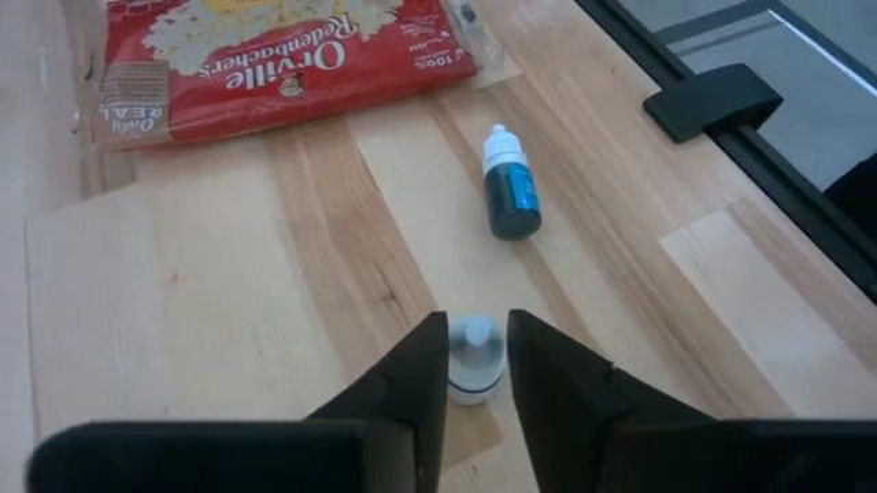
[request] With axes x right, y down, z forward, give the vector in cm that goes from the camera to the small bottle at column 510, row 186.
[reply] (2.5, -2.3, 16.3)
